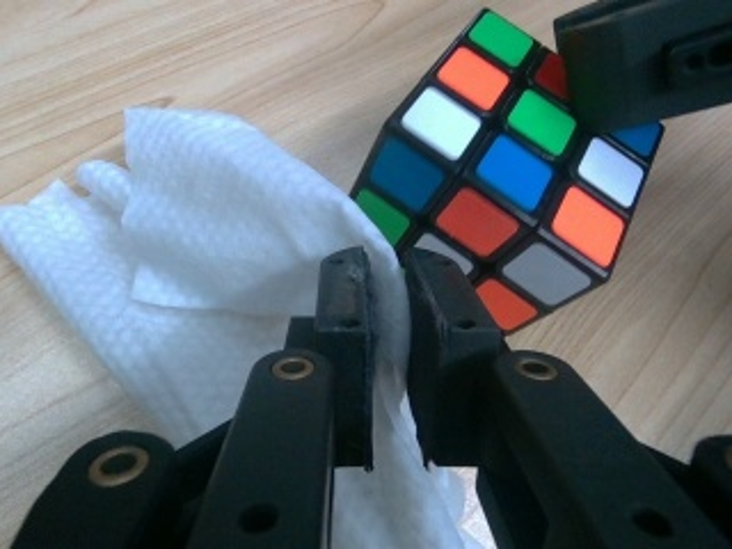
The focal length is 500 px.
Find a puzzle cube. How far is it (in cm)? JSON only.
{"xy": [495, 186], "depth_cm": 10.1}
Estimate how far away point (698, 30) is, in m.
0.095
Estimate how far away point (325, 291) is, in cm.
8.1
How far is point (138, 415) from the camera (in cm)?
11.3
